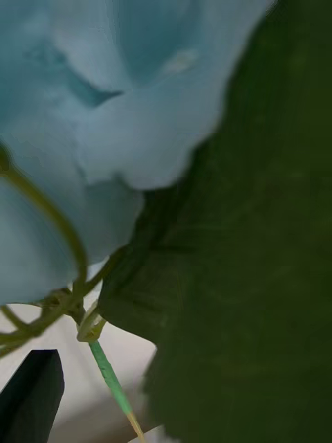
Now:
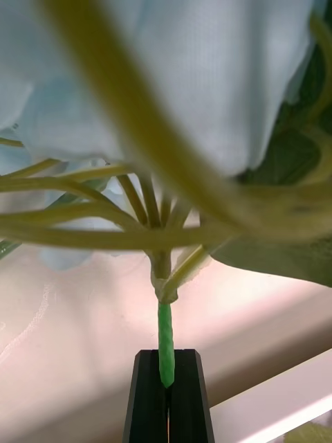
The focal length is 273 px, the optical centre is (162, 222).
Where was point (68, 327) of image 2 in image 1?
[64, 346]
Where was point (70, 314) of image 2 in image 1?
[66, 336]
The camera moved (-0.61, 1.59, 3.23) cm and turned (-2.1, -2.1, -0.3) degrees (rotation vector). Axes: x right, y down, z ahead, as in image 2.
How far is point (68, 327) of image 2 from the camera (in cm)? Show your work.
In image 1: (64, 346)
Lens distortion: small
Corrected for the turn = (64, 346) rotated by (2.1, 2.1, 0.3) degrees = (76, 332)
Shift in x = 76 − 68 = 8 px, too small to triangulate
Depth ≈ 13.1 cm
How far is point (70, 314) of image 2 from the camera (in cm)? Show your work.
In image 1: (66, 336)
Lens distortion: small
Corrected for the turn = (66, 336) rotated by (2.1, 2.1, 0.3) degrees = (78, 323)
Shift in y = 323 − 314 = 9 px, too small to triangulate
Depth ≈ 12.9 cm
